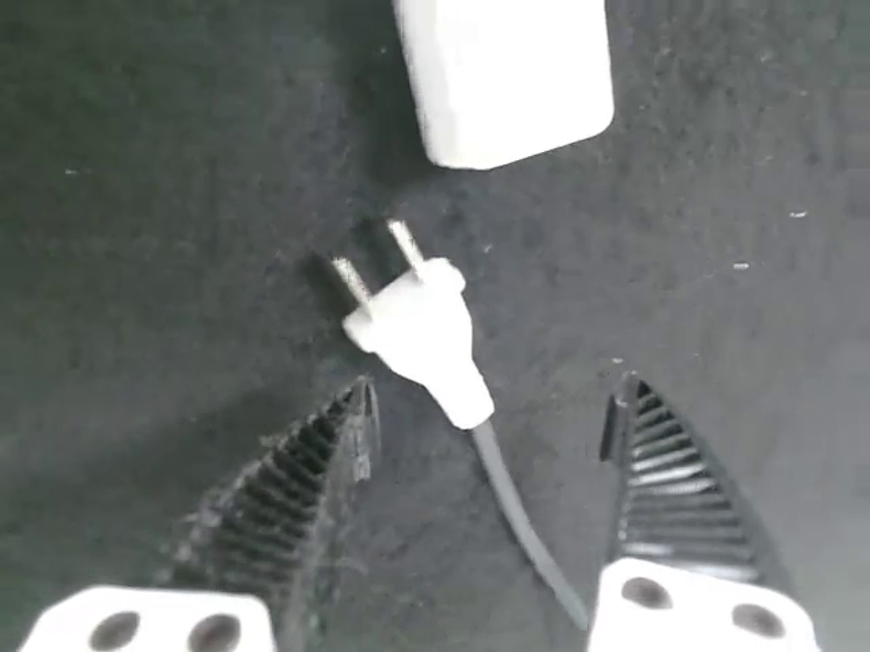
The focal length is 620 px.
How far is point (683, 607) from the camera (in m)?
0.07
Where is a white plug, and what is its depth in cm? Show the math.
Pixel: (415, 322)
Edges: (388, 366), (463, 278)
Size in the image = sqrt((463 - 388)^2 + (366 - 278)^2) = 116 px
Real size: about 2.5 cm
Depth = focal length * real size / size in the image = 620 * 2.5 / 116 = 13.4 cm
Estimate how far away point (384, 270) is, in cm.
13.4
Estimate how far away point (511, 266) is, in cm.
14.8
